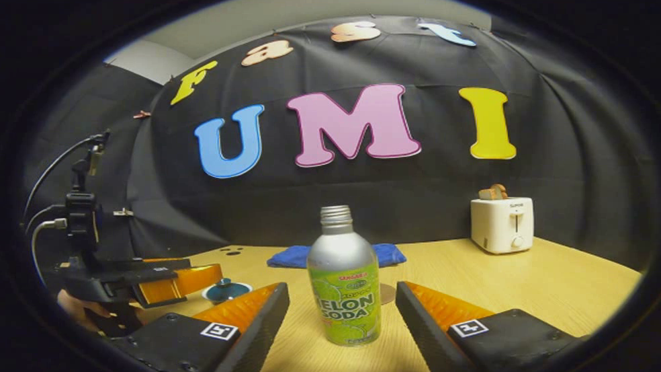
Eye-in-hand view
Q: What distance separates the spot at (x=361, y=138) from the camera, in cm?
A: 58.4 cm
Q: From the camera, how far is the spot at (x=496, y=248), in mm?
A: 368 mm
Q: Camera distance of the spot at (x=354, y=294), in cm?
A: 16.1 cm
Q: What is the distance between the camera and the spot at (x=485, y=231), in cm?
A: 41.7 cm
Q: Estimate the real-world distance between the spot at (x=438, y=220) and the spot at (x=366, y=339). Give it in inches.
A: 19.7 in
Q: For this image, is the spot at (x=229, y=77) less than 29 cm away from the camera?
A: no
